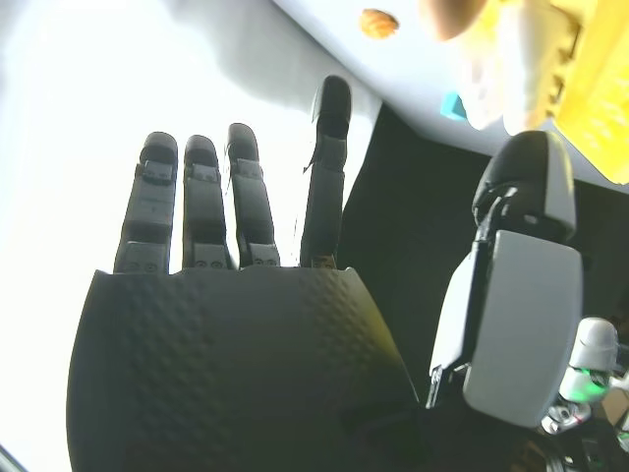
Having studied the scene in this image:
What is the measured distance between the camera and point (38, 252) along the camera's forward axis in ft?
1.02

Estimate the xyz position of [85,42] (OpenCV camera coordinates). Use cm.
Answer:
(-22.8, -19.8, 29.0)

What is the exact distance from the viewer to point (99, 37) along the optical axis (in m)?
0.29

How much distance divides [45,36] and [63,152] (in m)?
0.10

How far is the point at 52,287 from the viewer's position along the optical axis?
32.5 centimetres

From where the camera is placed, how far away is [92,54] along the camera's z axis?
296 millimetres

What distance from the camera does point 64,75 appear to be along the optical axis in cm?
28.8

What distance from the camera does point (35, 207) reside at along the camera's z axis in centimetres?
30.0

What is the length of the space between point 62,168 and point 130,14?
6.78 inches

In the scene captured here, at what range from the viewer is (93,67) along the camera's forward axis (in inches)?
11.80

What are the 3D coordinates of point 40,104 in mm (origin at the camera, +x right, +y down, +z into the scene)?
(-264, -134, 283)

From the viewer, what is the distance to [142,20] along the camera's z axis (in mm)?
311

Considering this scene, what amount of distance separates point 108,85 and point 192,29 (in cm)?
11.1

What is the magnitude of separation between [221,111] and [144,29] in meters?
0.11

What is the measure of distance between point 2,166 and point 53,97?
0.264 feet

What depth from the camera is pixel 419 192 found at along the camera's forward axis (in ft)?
2.19

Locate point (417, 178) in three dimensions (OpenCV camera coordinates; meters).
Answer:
(0.215, -0.144, 0.671)
